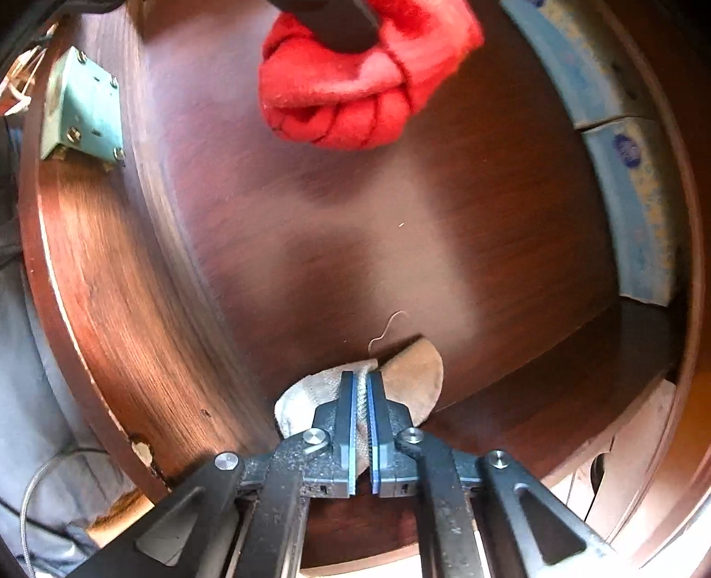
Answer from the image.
Give me the depth of pixel x=525, y=335. Round it.
Answer:
6 inches.
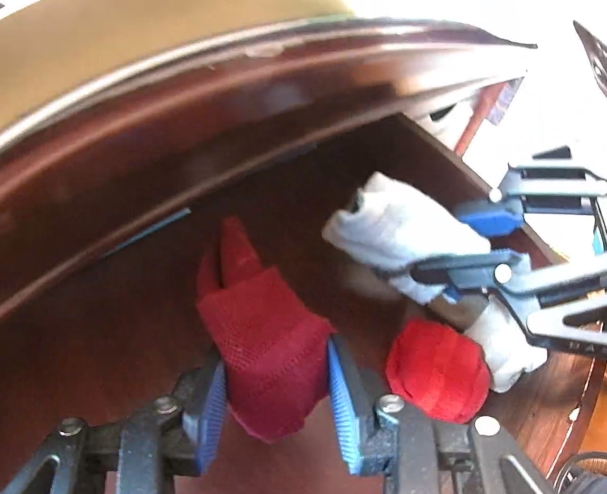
Give me the depth of pixel x=314, y=342. Round it.
Answer:
4 inches.
